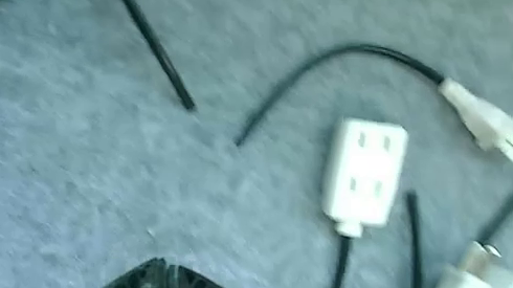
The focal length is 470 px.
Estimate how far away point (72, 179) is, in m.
0.239
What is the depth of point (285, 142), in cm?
23.9
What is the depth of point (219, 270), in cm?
24.2
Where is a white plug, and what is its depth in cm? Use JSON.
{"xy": [493, 129], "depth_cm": 22.9}
